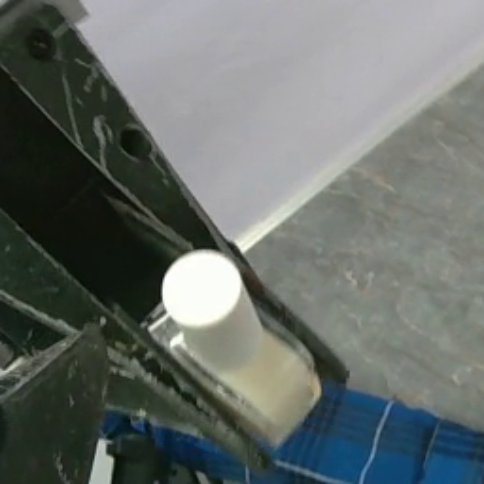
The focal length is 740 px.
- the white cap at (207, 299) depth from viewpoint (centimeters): 14
